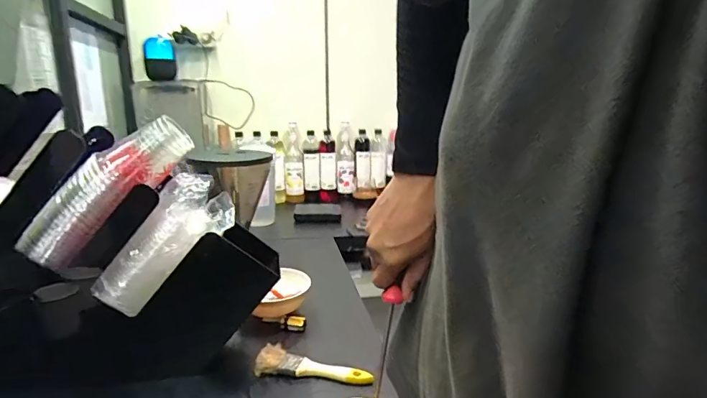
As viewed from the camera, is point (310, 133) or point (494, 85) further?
point (310, 133)

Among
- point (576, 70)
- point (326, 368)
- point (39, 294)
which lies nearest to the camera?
point (576, 70)

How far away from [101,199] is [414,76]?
0.427 m

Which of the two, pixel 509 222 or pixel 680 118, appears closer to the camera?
pixel 680 118

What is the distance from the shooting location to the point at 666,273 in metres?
0.154

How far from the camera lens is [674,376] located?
0.538 ft

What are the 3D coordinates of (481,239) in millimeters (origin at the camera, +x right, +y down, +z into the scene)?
(73, 23, 240)

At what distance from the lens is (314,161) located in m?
1.709

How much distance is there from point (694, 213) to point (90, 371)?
912mm

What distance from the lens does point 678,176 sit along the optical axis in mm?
145

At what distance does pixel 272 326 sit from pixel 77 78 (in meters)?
0.904

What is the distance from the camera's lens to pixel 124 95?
49.30 inches

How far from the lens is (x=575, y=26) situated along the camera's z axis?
0.171 meters

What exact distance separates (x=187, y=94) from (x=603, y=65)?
1.431 meters

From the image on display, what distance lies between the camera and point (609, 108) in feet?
0.538

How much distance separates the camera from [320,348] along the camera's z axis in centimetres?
70.6

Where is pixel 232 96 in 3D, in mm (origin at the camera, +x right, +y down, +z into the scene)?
(-424, -358, 1462)

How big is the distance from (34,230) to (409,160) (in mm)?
495

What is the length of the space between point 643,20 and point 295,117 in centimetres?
160.6

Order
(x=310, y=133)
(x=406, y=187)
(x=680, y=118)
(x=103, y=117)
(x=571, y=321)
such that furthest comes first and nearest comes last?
(x=310, y=133) → (x=103, y=117) → (x=406, y=187) → (x=571, y=321) → (x=680, y=118)

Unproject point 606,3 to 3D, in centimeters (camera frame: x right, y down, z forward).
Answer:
(9.7, -7.5, 16.0)

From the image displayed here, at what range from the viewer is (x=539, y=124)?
7.54 inches

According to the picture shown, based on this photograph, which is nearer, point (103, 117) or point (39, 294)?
point (39, 294)
